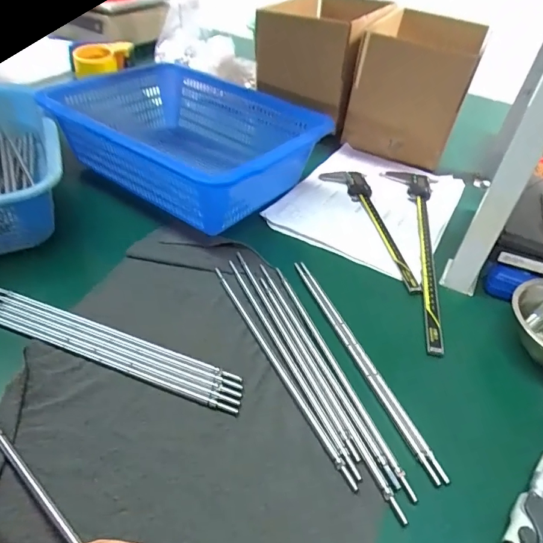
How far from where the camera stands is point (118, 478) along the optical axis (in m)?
0.327

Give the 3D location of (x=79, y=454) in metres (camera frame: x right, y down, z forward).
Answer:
(-0.146, 0.139, 0.333)

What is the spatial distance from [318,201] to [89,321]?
37.0 cm

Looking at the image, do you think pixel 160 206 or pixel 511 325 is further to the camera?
pixel 160 206

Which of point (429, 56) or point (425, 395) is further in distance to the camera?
point (429, 56)

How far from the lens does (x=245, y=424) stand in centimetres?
37.0

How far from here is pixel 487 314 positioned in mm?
509

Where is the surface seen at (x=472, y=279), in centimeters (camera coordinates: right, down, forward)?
(23.7, 1.0, 51.6)

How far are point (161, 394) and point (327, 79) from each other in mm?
728

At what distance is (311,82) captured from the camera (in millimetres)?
873

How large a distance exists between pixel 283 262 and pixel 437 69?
37.5 cm

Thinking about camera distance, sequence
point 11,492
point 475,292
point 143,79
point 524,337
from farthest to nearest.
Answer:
point 143,79
point 475,292
point 524,337
point 11,492

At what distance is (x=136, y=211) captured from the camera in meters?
0.559

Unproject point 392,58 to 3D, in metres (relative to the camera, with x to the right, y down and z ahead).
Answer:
(0.175, -0.308, 0.631)

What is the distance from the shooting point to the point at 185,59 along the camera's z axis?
2.521 ft

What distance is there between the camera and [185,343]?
0.415 metres

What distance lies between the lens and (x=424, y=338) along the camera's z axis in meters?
0.461

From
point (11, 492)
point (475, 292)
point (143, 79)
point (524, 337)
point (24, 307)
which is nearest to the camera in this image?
point (11, 492)

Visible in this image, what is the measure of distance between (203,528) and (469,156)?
2.940 ft

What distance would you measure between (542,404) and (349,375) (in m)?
0.193

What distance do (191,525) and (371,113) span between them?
2.034ft

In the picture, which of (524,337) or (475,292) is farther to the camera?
(475,292)

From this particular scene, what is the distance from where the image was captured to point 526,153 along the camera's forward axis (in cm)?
41.7
